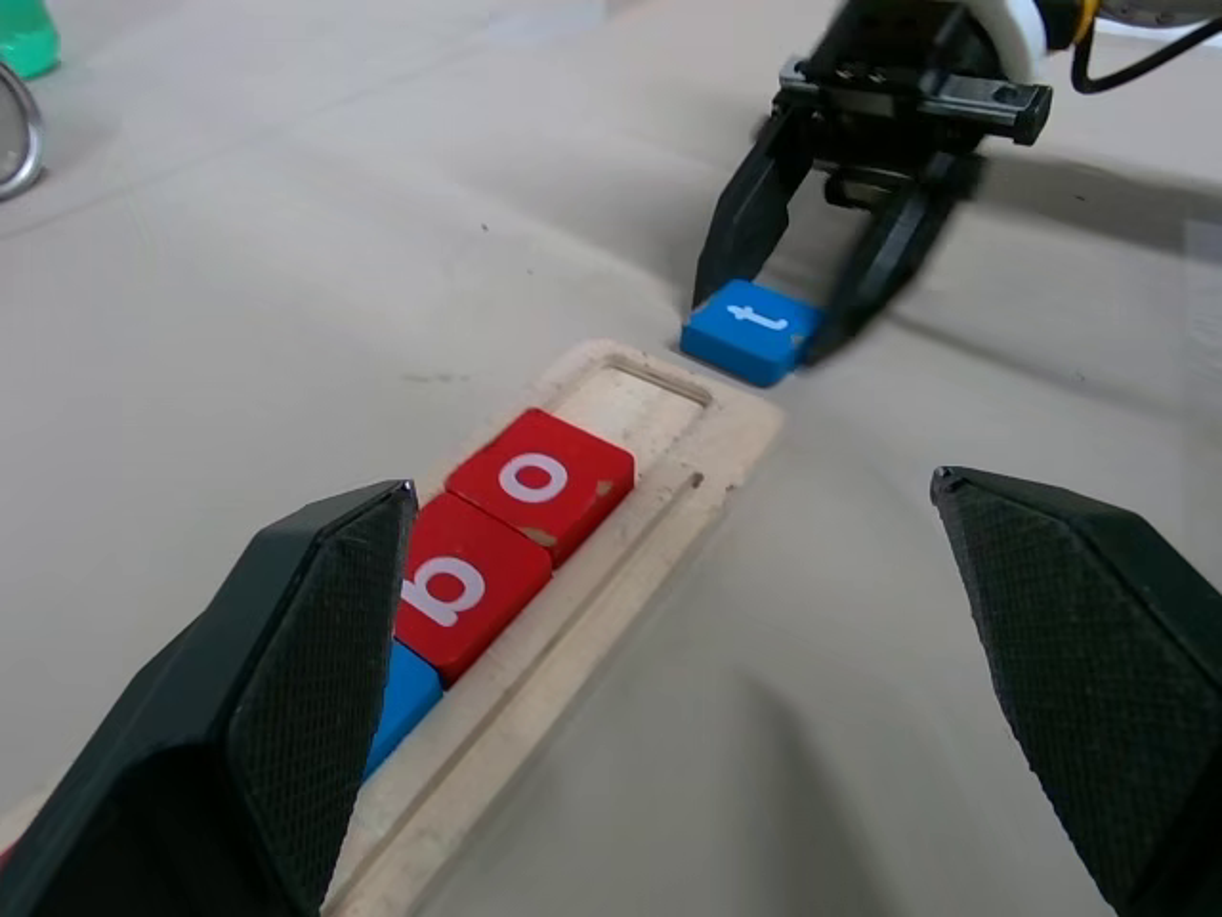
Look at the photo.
**How wide should I open the fingers to get around the blue block seen at [753, 333]?
Options: 1.7 centimetres | 3.2 centimetres**
3.2 centimetres

**Let me know the depth of the blue block seen at [753, 333].
Options: 11.1 centimetres | 20.6 centimetres**
20.6 centimetres

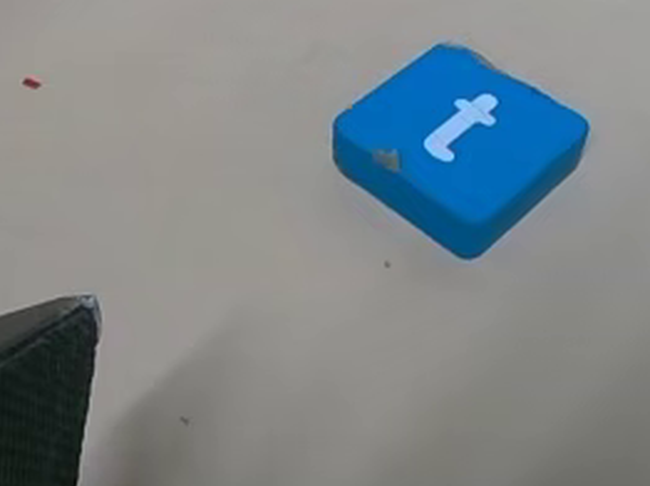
**Let me know the depth of the blue block seen at [455, 142].
Options: 34.3 centimetres | 14.4 centimetres | 52.9 centimetres | 22.2 centimetres**
14.4 centimetres

